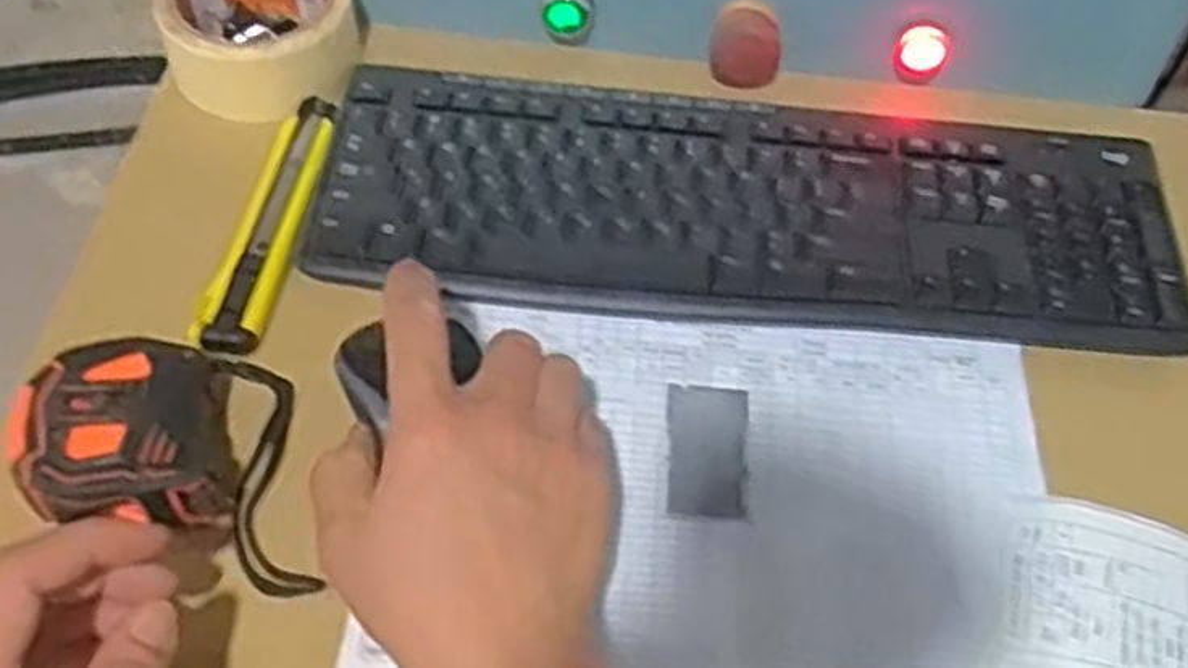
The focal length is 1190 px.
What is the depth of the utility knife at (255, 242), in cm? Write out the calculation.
Edges: (326, 101), (216, 353)
Real size parallel to the image plane ≈ 13.3 cm
Size in the image = √((326 − 216)² + (353 − 101)²) = 275 px
Depth = focal length × real size / size in the image = 1190 × 13.3 / 275 = 57.6 cm
